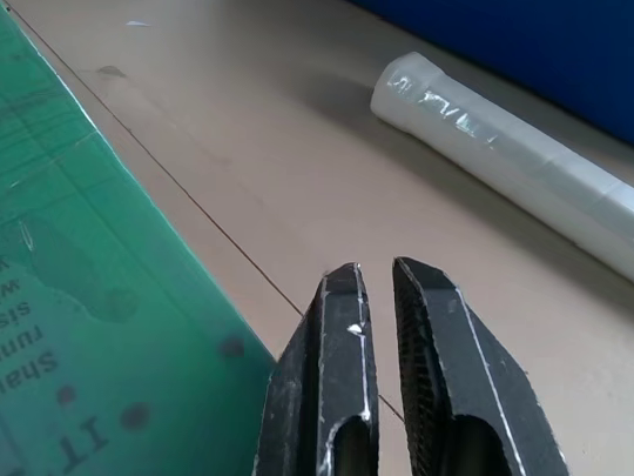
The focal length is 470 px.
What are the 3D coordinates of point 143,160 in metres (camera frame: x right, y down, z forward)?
(-0.070, -0.032, 0.190)

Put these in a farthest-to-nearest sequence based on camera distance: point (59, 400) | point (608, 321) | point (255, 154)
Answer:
point (255, 154)
point (608, 321)
point (59, 400)

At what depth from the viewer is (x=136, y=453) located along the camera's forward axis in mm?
83

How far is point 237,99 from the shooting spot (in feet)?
0.72

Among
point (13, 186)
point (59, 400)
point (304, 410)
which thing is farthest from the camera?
point (13, 186)

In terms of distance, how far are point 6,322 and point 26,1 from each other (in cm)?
24.1

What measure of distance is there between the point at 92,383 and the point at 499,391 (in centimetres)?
7.1

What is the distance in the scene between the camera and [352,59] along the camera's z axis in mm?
252

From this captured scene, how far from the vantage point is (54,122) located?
0.13 metres

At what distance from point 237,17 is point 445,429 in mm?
267

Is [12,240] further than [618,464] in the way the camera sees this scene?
No

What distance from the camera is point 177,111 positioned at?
0.692 feet

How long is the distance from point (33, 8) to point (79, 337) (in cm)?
24.0

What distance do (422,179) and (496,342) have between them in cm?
13.7

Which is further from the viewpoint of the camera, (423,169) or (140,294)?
(423,169)

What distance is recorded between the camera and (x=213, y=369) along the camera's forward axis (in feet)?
0.29

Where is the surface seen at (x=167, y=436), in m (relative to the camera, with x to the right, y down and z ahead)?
(-0.026, 0.034, 0.082)

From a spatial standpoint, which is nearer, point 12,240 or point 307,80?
point 12,240

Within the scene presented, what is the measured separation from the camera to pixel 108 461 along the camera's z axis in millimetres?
82

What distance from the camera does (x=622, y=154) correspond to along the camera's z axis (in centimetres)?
21.9

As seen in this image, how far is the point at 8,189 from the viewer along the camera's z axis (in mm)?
113

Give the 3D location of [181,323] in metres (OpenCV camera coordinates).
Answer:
(-0.028, 0.018, 0.096)
